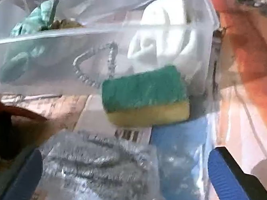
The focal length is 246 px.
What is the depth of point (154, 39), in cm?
18.0
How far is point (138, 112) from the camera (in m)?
0.181
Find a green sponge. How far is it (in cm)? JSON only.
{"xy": [145, 93], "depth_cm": 18.1}
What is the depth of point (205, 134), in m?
0.179
